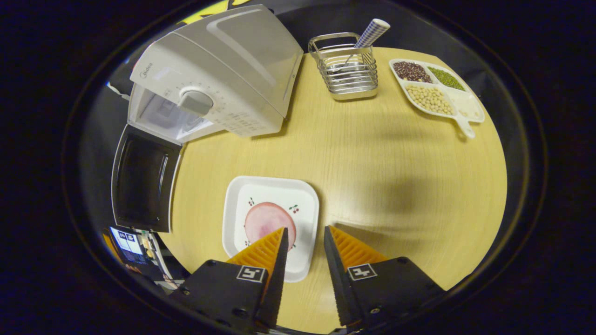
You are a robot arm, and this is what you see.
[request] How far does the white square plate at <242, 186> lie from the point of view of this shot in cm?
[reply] Looks like 22.4 cm.
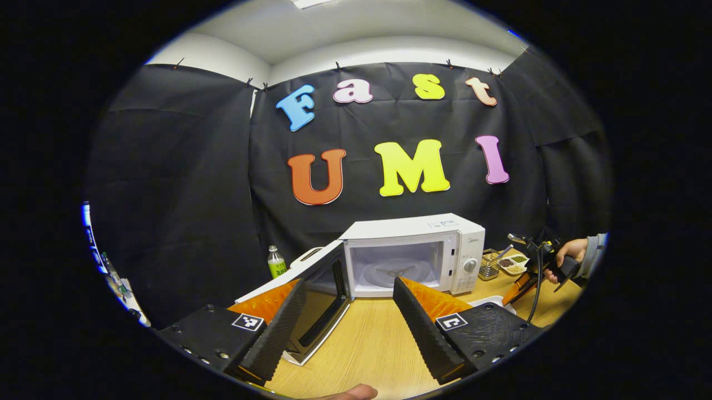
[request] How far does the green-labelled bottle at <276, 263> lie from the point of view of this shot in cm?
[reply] Looks like 52.8 cm.
